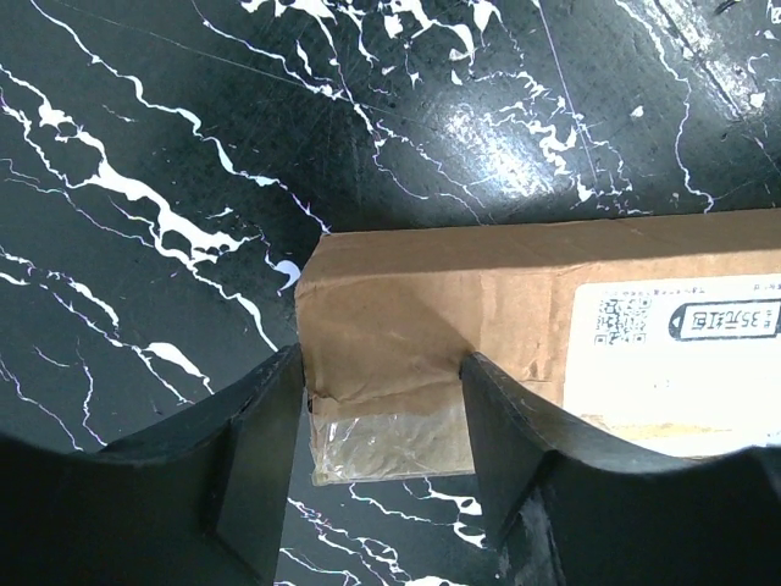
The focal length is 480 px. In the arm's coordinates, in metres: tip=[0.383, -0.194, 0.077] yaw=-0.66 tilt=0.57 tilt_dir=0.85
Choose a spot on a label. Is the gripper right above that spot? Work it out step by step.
Label: pixel (679, 354)
Going straight down, the gripper lands at: (386, 359)
Gap right in the image ≈ 0.091 m
Gap up in the image ≈ 0.004 m
Image right, in the arm's axes = (cos(yaw), sin(yaw)) = (cos(-0.66), sin(-0.66)) = (0.790, -0.613)
Image up, in the arm's axes = (-sin(yaw), cos(yaw)) = (0.613, 0.790)
Move = gap right × image right + gap up × image up = 0.091 × (0.790, -0.613) + 0.004 × (0.613, 0.790) = (0.074, -0.053) m
Goal = tip + move = (0.383, -0.194) + (0.074, -0.053) = (0.457, -0.247) m
Distance to move = √(0.074² + (-0.053)²) = 0.091 m
Lined up (within 0.02 m)? 0.091 ≥ 0.02, so no
